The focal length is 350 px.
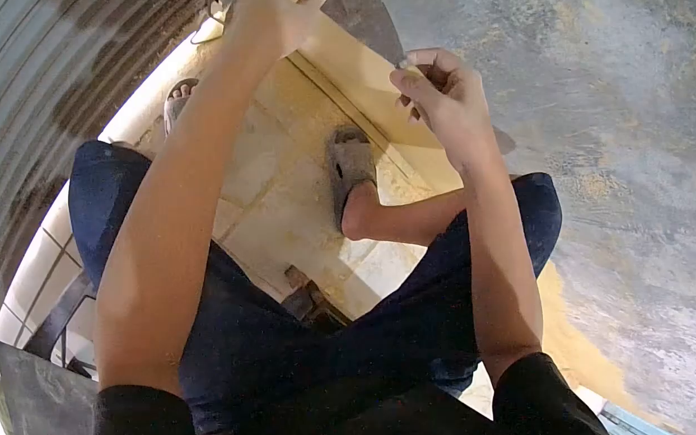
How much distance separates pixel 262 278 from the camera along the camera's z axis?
2.636 ft

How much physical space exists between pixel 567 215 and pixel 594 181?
0.137 metres

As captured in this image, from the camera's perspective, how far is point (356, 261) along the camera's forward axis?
0.888 meters

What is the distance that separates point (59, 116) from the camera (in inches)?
16.97

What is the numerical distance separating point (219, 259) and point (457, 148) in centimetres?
25.8

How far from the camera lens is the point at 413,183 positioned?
89.9 cm

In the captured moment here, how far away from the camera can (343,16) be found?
0.326 m

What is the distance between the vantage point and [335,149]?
77.2 centimetres

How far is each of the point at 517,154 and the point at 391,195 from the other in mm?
445

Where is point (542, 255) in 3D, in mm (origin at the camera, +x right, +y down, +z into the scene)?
(256, 51, 401)

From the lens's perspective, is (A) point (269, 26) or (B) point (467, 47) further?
(B) point (467, 47)

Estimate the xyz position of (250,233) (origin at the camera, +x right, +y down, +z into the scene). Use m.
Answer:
(-0.229, 0.038, 0.788)

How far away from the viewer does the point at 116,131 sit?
629mm

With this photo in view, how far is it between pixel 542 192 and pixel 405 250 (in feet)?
1.789

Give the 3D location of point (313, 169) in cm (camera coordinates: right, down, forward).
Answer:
(-8.2, -11.4, 81.2)

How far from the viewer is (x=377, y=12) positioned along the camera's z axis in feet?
1.060

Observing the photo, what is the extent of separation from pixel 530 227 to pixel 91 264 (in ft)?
1.562

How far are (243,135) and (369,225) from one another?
35.4cm

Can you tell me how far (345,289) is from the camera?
0.878 m
